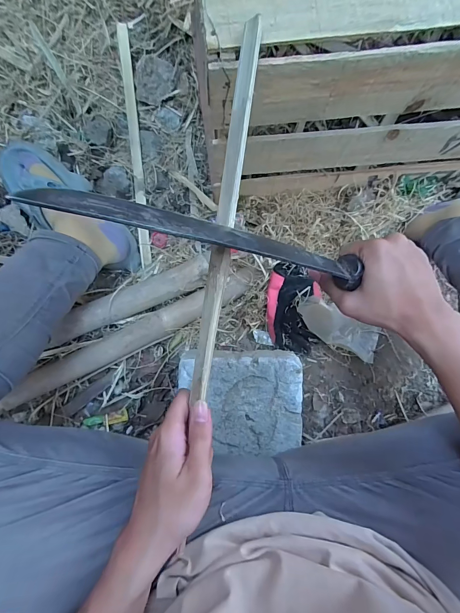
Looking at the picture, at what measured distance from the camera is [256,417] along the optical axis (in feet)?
1.633

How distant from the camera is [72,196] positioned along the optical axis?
8.01 inches

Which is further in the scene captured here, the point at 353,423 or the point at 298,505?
the point at 353,423

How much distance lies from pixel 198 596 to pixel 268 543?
0.237 feet

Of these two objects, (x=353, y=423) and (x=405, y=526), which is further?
(x=353, y=423)

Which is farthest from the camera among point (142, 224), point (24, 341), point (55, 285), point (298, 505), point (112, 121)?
point (112, 121)

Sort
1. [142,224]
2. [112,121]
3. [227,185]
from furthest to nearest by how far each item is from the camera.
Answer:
1. [112,121]
2. [227,185]
3. [142,224]

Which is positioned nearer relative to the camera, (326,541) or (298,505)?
(326,541)

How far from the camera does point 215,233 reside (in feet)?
0.843

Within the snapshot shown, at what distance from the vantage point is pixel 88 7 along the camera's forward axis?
2.135 feet

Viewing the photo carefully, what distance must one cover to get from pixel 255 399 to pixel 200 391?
0.225 m

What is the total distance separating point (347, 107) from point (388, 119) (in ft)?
1.212

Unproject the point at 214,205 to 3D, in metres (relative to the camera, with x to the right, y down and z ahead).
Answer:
(-0.029, -0.197, 0.622)

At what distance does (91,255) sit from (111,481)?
1.125 ft

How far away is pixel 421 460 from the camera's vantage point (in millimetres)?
333

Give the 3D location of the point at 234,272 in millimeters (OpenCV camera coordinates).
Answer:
(8, -64, 594)

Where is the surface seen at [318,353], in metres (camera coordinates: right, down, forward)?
(0.169, 0.090, 0.613)

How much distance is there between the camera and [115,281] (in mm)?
649

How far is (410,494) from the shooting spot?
320 millimetres

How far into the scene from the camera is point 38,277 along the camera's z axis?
0.445 meters

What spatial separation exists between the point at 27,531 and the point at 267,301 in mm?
439

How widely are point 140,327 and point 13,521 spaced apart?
336 mm

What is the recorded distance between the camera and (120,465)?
0.329 metres
